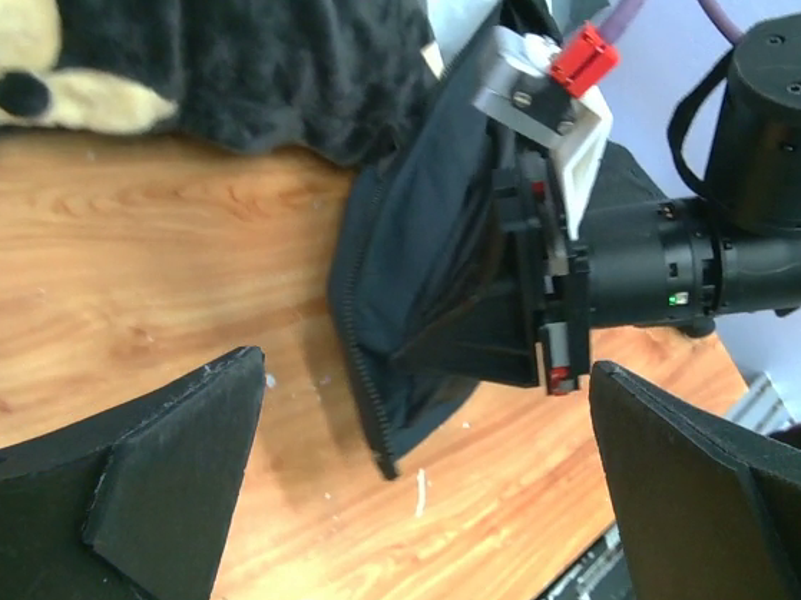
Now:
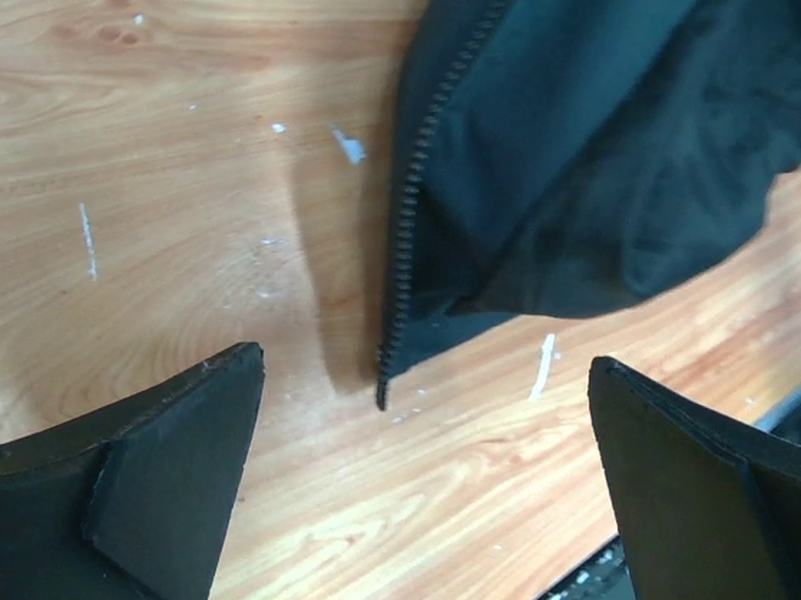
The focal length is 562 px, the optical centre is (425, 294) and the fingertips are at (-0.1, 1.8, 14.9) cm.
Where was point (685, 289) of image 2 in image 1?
[519, 425]
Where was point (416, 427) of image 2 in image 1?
[335, 541]
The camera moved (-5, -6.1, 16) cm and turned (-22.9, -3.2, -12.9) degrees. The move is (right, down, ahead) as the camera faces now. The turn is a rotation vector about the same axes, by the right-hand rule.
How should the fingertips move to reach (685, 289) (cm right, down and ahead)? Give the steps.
Same point in image 1: (519, 425)
Lens distortion: small
Corrected for the turn = (519, 425) rotated by (22.9, 3.2, 12.9) degrees = (543, 220)
Shift in x = 543 − 685 = -142 px
Pixels from centre = 543 − 425 = 118 px
Depth = (focal length × move right − pixels from centre × move ahead) / shift = (562 × (-5) − 118 × 16) / (-142) = (-2810 − 1888) / (-142) = -4698 / (-142) = 33.1 cm
Right of the camera ≈ 15.5 cm
Down from the camera ≈ -0.3 cm
Offset = (right, down, depth) − fingertips = (15.5, -0.3, 33.1) − (-0.1, 1.8, 14.9) = (15.6, -2.1, 18.2) cm
Would the fingertips close on that exact spot? no
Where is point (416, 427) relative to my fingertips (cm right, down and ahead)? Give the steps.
Same point in image 1: (335, 541)
Lens distortion: small
Corrected for the turn = (335, 541) rotated by (22.9, 3.2, 12.9) degrees = (349, 283)
Shift in y = 283 − 427 = -144 px
Pixels from centre = 283 − 294 = -11 px
Depth = (focal length × move down − pixels from centre × move ahead) / shift = (562 × (-6.1) − (-11) × 16) / (-144) = (-3428.2 − (-176)) / (-144) = -3252.2 / (-144) = 22.6 cm
Right of the camera = (x − centre x) × depth / focal length = (416 − 425) × 22.6 / 562 = -0.4 cm
Down from the camera = (y − centre y) × depth / focal length = (427 − 294) × 22.6 / 562 = 5.3 cm
Offset = (right, down, depth) − fingertips = (-0.4, 5.3, 22.6) − (-0.1, 1.8, 14.9) = (-0.3, 3.5, 7.7) cm
Would the fingertips close on that exact spot? no
